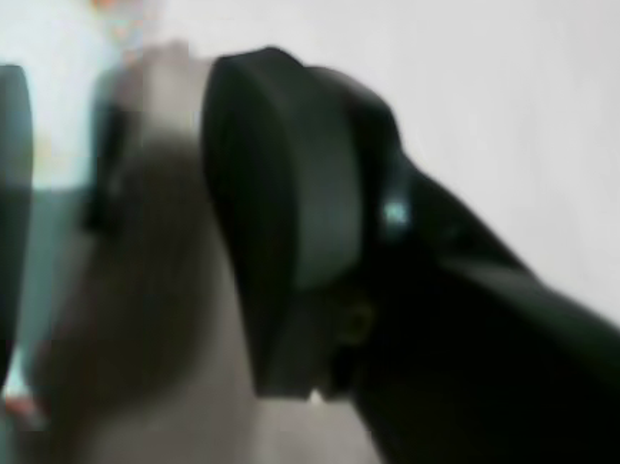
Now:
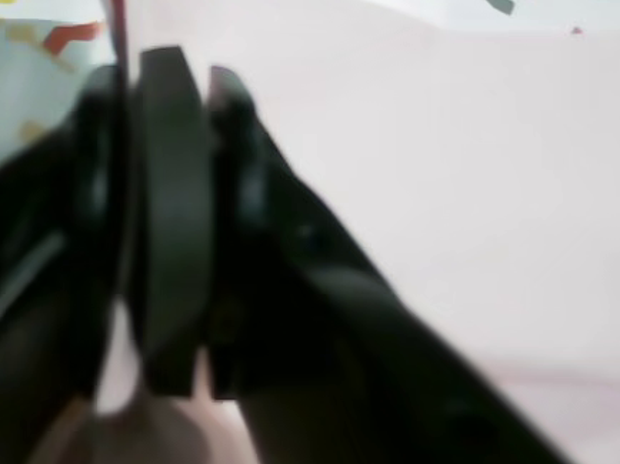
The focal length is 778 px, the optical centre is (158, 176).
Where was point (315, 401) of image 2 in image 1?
on the gripper
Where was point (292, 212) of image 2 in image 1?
on the gripper
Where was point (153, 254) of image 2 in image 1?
on the gripper
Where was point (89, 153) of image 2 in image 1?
on the gripper
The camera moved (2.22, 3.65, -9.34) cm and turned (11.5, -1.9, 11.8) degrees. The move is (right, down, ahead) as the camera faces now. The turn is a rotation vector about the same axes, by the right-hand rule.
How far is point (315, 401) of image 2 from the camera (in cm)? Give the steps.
In image 1: it moves with the camera, so can't triangulate
Depth ≈ 7.6 cm
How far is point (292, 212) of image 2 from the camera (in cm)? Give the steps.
In image 1: it moves with the camera, so can't triangulate
Depth ≈ 8.7 cm
